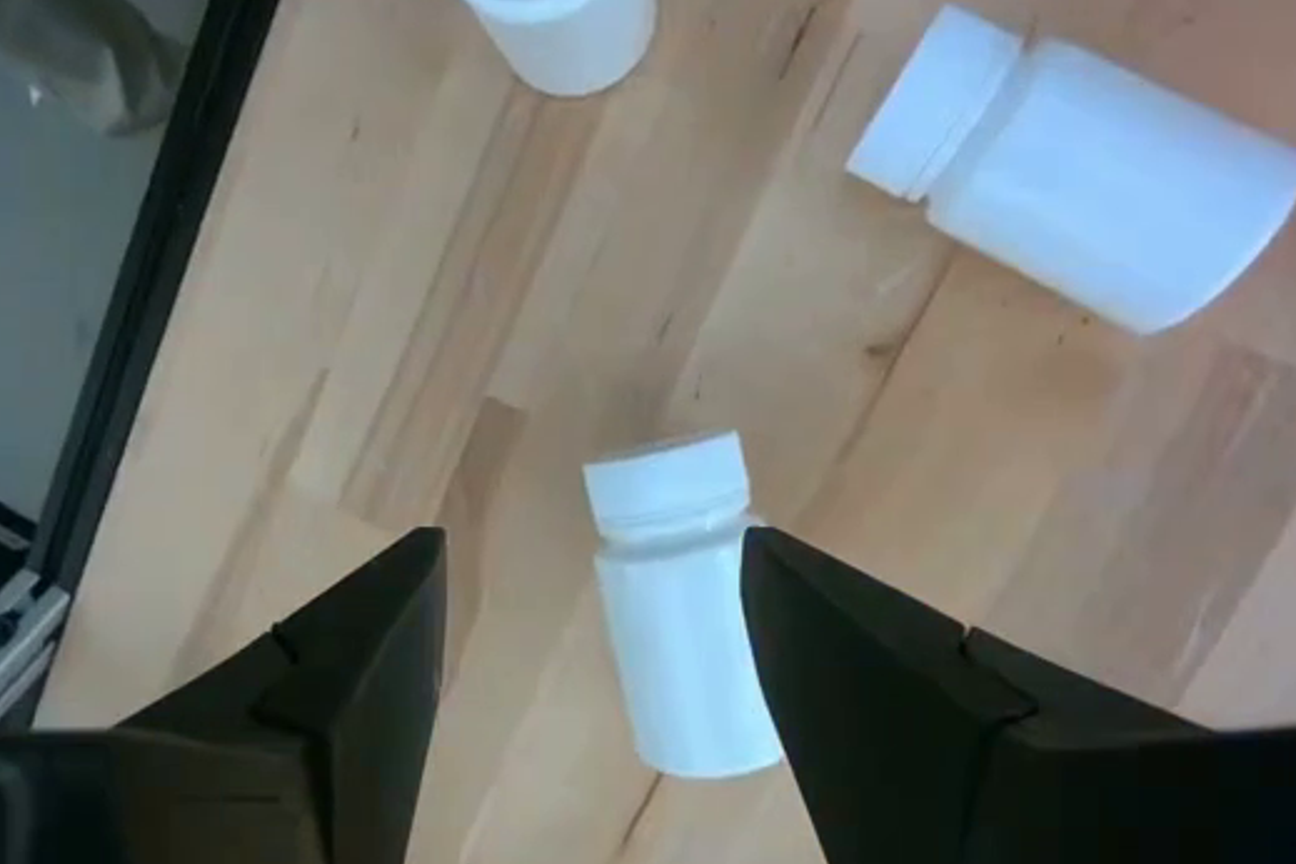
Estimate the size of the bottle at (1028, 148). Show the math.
Actual size ≈ 6.9 cm
Edge pixels: (896, 82), (1252, 259)
Size in pixels = sqrt((1252 - 896)^2 + (259 - 82)^2) = 398 px
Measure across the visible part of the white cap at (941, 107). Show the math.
Actual size ≈ 1.6 cm
Edge pixels: (898, 81), (972, 127)
Size in pixels = sqrt((972 - 898)^2 + (127 - 81)^2) = 87 px
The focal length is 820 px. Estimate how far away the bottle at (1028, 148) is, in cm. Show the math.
Depth = focal length * actual size / size in pixels = 820 * 6.9 / 398 = 14.2 cm
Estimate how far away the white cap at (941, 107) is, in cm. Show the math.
Depth = focal length * actual size / size in pixels = 820 * 1.6 / 87 = 15.1 cm
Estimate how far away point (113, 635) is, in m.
0.26
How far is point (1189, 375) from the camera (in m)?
0.18
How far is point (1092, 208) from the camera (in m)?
0.15
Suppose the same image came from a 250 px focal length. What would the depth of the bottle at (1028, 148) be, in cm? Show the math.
Depth = focal length * actual size / size in pixels = 250 * 6.9 / 398 = 4.3 cm
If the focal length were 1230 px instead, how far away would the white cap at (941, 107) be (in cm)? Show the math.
Depth = focal length * actual size / size in pixels = 1230 * 1.6 / 87 = 22.6 cm
